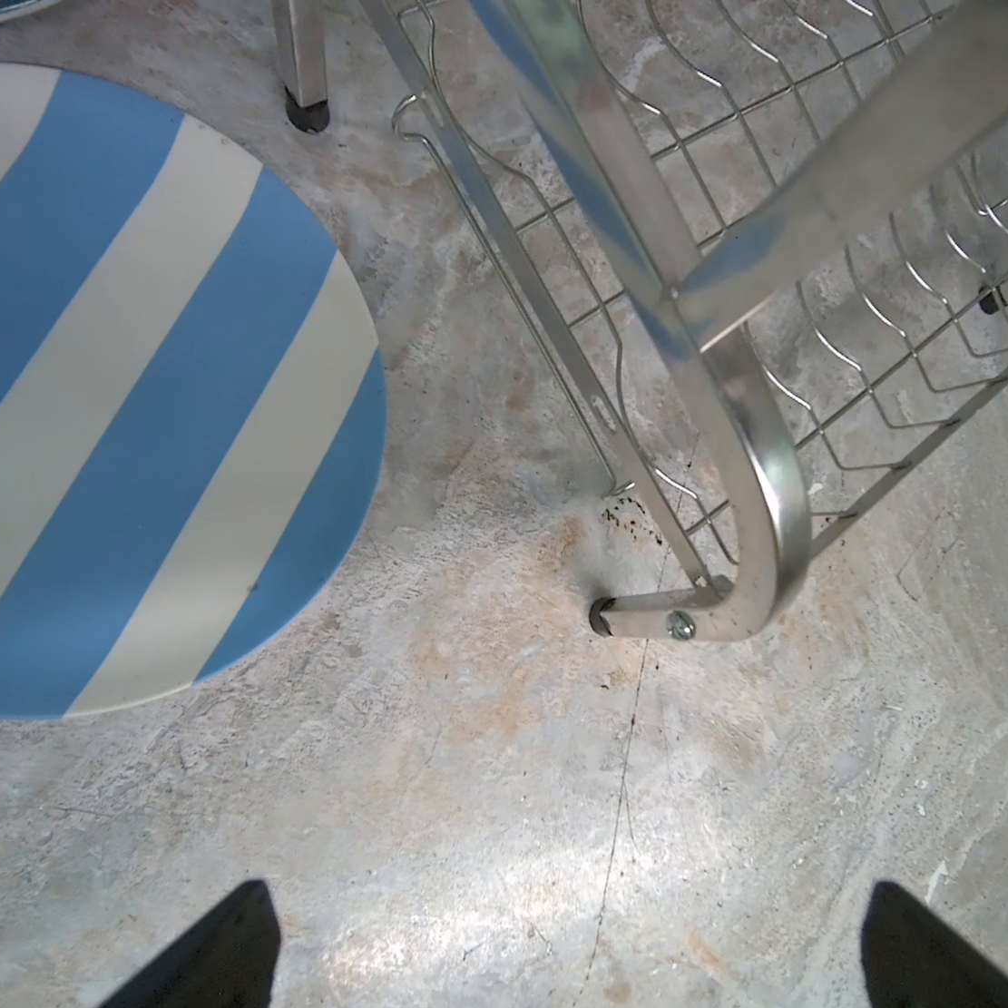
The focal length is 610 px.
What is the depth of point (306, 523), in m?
0.227
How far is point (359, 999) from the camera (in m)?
0.226
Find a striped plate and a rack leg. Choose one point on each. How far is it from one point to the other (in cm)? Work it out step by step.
Striped plate: at (51, 395), depth ≈ 20.7 cm
Rack leg: at (299, 47), depth ≈ 21.0 cm
Offset in the image plane ≈ 13.9 cm
Depth offset = 21.0 - 20.7 = 0.3 cm
Straight-line distance = √(offset in the image plane² + depth offset²) = √(13.9² + 0.3²) = 13.9 cm
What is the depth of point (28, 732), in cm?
20.1
